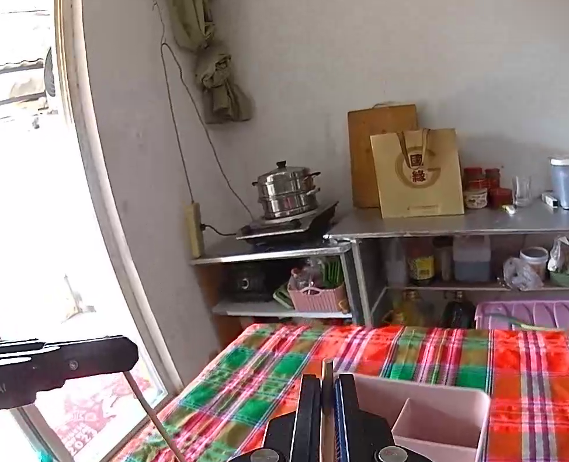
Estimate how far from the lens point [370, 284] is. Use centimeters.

Approx. 136 cm

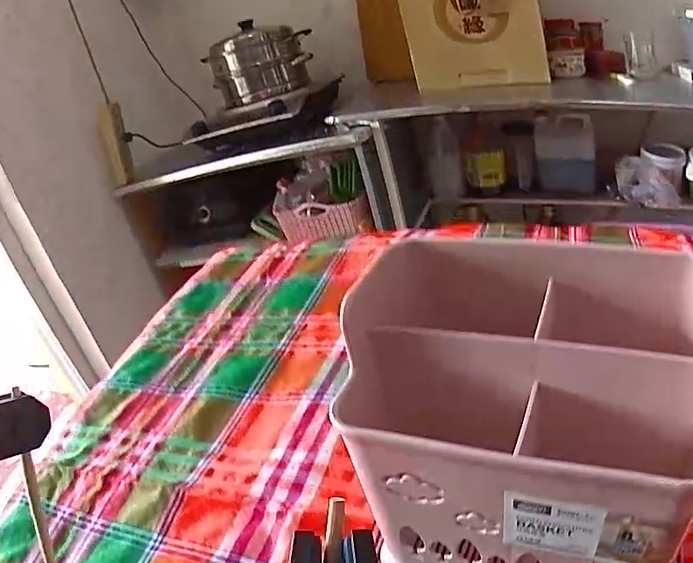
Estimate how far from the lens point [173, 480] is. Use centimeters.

Approx. 34 cm

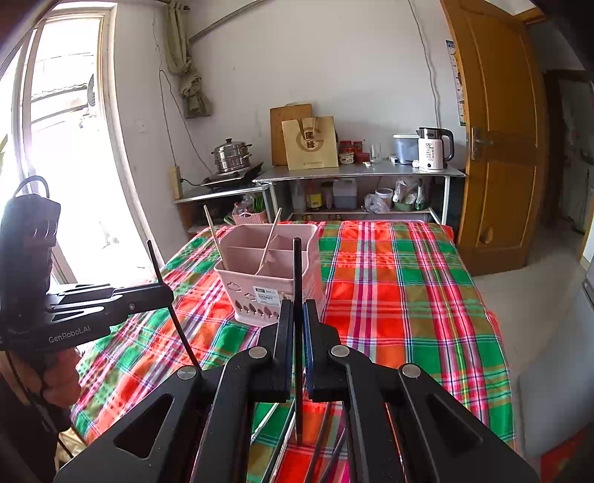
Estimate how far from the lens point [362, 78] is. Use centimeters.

Approx. 119 cm

